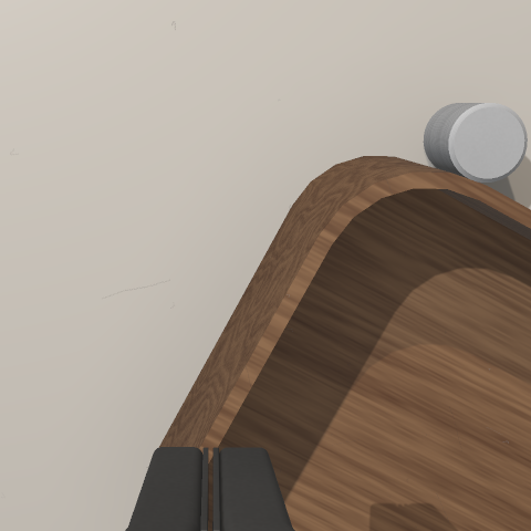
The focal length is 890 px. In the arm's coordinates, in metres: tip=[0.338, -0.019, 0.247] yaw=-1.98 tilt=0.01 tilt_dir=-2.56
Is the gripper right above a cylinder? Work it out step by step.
Cylinder: pixel (476, 141)
Where the gripper would land: (207, 308)
Error right in the picture ~ 0.081 m
Error up in the picture ~ 0.060 m
Picture right, in the arm's axes = (cos(yaw), sin(yaw)) = (cos(-1.98), sin(-1.98)) = (-0.398, -0.917)
Picture up, in the arm's axes = (-sin(yaw), cos(yaw)) = (0.917, -0.398)
Move = error right * picture right + error up * picture up = 0.081 * (-0.398, -0.917) + 0.060 * (0.917, -0.398) = (0.023, -0.098) m
Goal = tip + move = (0.338, -0.019) + (0.023, -0.098) = (0.361, -0.117) m
Distance to move = sqrt(0.023**2 + (-0.098)**2) = 0.101 m
Lined up (within 0.02 m)? 0.101 >= 0.02, so no
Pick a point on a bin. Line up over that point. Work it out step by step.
Bin: pixel (449, 366)
Where the gripper would land: (207, 308)
Error right in the picture ~ 0.086 m
Error up in the picture ~ -0.019 m
Picture right, in the arm's axes = (cos(yaw), sin(yaw)) = (cos(-1.98), sin(-1.98)) = (-0.398, -0.917)
Picture up, in the arm's axes = (-sin(yaw), cos(yaw)) = (0.917, -0.398)
Move = error right * picture right + error up * picture up = 0.086 * (-0.398, -0.917) + (-0.019) * (0.917, -0.398) = (-0.052, -0.071) m
Goal = tip + move = (0.338, -0.019) + (-0.052, -0.071) = (0.286, -0.090) m
Distance to move = sqrt((-0.052)**2 + (-0.071)**2) = 0.088 m
Lined up already (within 0.02 m)? 0.088 >= 0.02, so no
